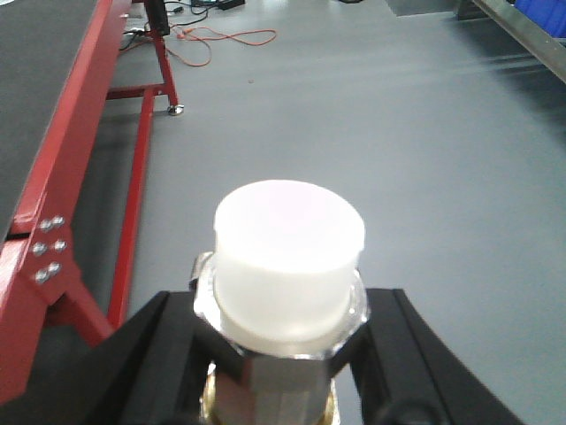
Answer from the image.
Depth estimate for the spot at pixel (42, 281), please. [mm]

587 millimetres

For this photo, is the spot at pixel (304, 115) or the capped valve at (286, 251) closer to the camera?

the capped valve at (286, 251)

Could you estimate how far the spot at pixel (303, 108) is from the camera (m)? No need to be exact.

2.02 metres

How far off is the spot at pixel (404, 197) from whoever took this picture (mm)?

1613 millimetres

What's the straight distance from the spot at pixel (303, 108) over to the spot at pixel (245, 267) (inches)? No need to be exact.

78 inches

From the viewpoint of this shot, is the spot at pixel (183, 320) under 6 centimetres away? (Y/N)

N

